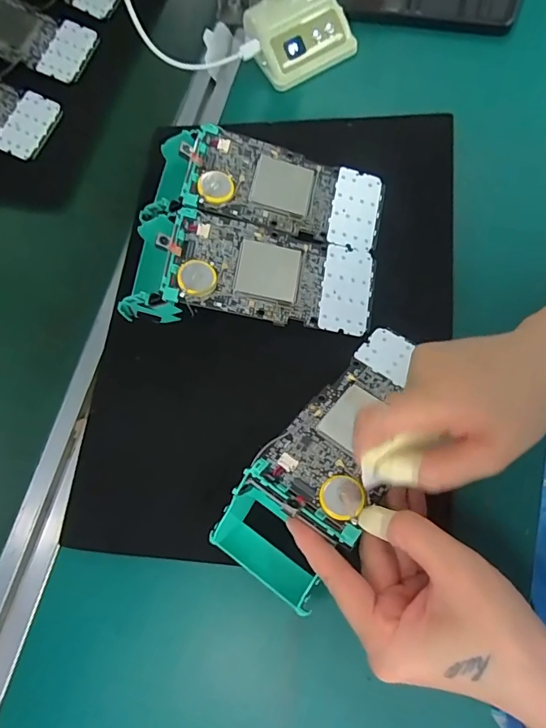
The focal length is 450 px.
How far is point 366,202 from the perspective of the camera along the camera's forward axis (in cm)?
34.4

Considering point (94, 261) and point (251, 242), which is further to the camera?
point (94, 261)

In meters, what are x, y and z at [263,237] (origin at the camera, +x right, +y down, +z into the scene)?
(-0.004, -0.085, 0.322)

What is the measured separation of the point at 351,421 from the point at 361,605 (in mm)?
102

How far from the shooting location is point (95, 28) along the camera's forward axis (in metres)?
0.506

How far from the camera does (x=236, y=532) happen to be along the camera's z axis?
273mm

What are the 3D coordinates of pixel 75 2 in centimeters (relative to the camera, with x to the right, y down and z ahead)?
(-19.4, -36.1, 51.4)

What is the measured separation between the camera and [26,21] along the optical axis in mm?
502

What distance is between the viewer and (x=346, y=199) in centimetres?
34.3

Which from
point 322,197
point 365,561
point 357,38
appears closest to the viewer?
point 365,561

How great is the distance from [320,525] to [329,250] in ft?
0.623

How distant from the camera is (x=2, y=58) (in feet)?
1.593

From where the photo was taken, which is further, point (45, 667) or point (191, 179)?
point (45, 667)

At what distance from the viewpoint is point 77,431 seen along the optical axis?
0.355 metres

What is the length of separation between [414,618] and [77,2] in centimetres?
62.9

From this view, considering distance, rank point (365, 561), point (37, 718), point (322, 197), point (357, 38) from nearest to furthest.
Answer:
point (365, 561) → point (322, 197) → point (357, 38) → point (37, 718)

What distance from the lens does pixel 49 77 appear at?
48.4 cm

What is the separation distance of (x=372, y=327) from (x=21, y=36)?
1.509ft

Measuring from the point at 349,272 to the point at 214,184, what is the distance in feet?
0.359

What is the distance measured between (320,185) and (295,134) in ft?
0.269

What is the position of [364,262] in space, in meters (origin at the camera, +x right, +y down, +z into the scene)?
(0.067, -0.071, 0.326)

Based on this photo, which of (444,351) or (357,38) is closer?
(444,351)

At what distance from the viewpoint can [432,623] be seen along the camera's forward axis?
0.591 ft
